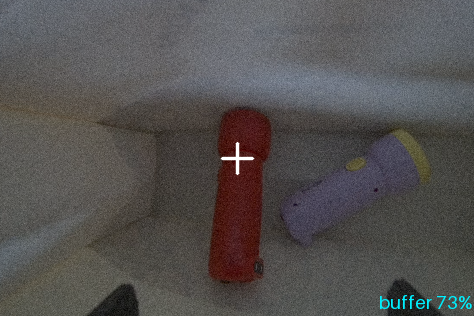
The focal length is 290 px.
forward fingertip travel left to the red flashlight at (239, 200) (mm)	108
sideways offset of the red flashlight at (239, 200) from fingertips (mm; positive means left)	+18
